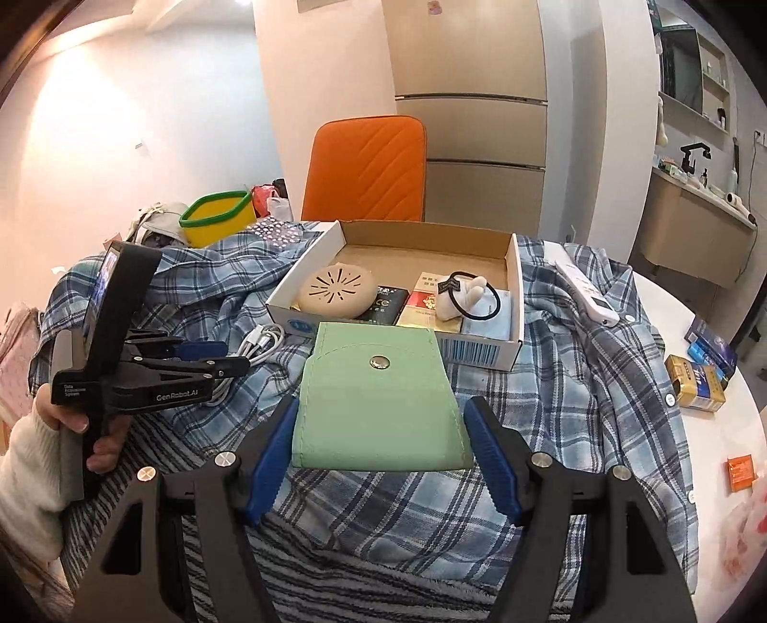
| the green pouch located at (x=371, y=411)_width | 6.8cm. |
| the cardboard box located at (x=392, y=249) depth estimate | 39.0cm. |
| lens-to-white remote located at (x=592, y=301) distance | 24.1cm. |
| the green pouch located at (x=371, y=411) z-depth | 11.7cm. |
